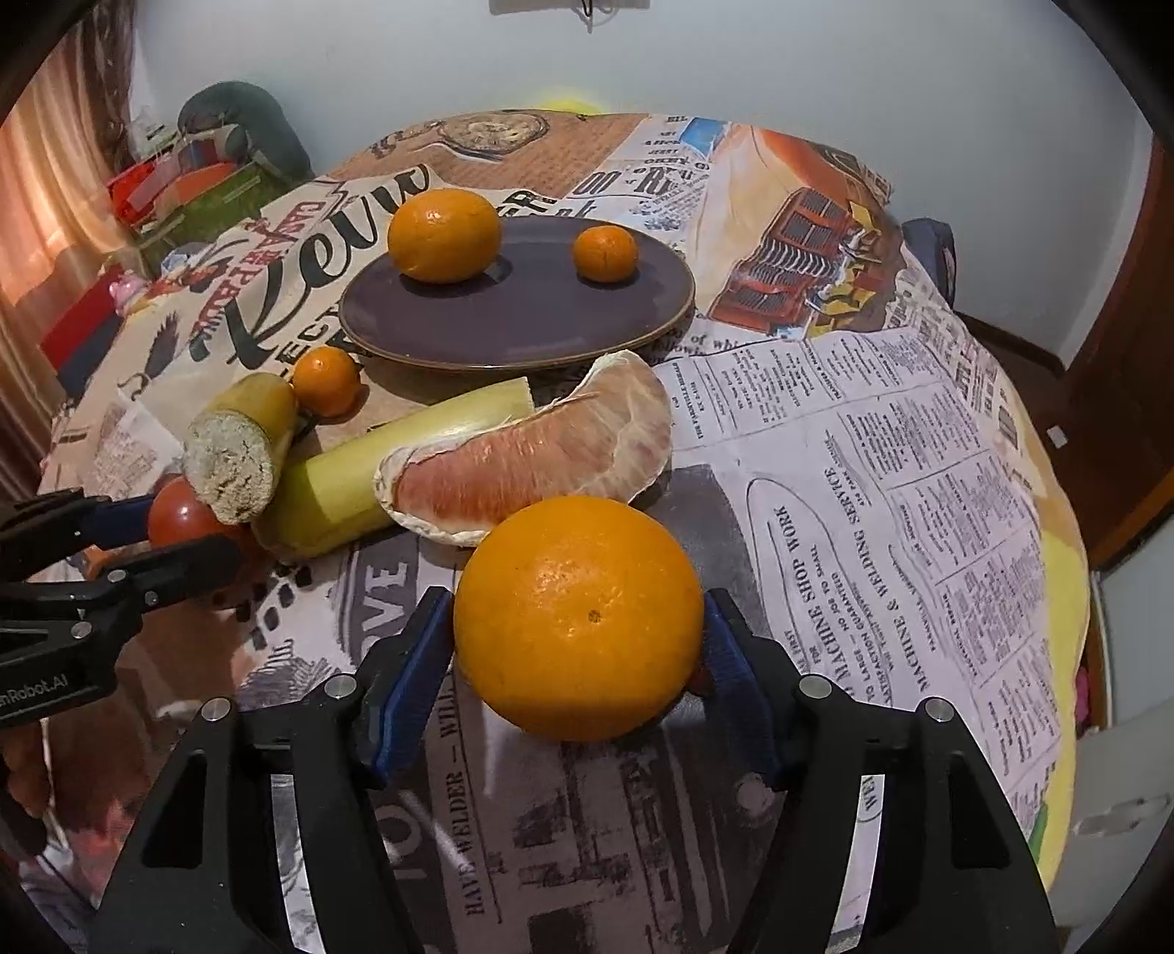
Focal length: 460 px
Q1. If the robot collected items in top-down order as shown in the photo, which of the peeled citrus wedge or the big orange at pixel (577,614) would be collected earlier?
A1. The peeled citrus wedge

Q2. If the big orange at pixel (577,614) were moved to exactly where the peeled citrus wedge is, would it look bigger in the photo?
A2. No

